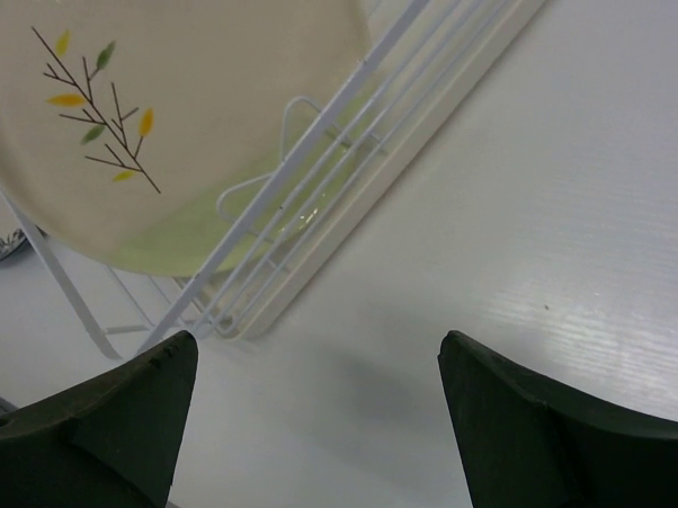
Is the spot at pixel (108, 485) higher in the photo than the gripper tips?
no

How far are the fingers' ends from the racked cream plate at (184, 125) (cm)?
14.9

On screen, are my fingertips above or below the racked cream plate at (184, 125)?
below

